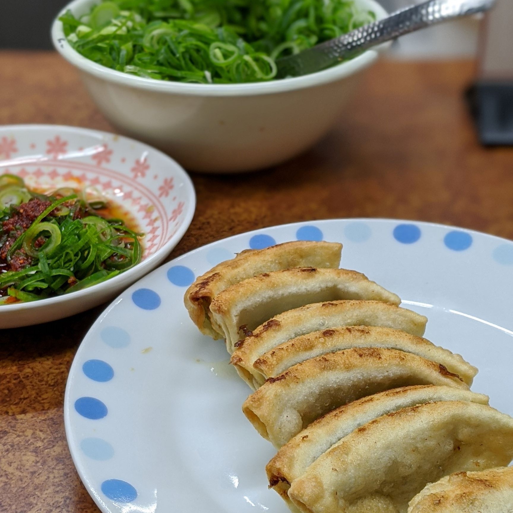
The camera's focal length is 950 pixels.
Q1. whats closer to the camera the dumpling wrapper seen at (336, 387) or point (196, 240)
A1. dumpling wrapper seen at (336, 387)

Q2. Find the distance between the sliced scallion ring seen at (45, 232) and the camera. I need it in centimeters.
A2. 43.0

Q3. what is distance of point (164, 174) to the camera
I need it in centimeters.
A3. 49.7

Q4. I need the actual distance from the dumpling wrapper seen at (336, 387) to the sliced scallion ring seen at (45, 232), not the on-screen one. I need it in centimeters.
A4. 16.2

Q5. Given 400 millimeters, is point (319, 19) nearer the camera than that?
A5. No.

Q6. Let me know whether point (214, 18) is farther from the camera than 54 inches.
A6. No.

